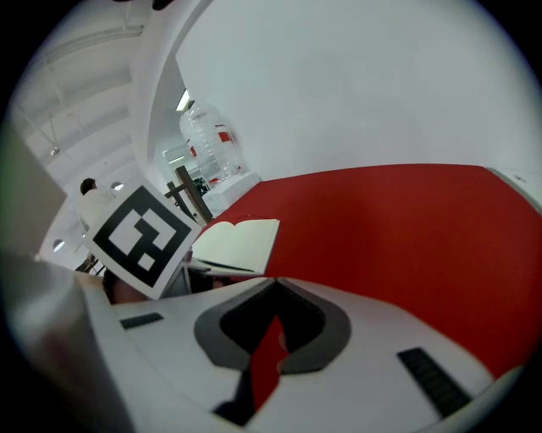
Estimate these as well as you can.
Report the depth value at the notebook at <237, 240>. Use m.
I'd say 0.319 m.
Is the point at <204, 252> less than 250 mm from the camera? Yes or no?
no
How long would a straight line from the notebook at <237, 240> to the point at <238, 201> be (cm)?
approx 34.1 cm
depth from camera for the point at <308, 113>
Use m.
It's about 0.432 m away.
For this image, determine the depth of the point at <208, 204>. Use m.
0.765 m from the camera.
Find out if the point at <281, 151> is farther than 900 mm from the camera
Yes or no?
no
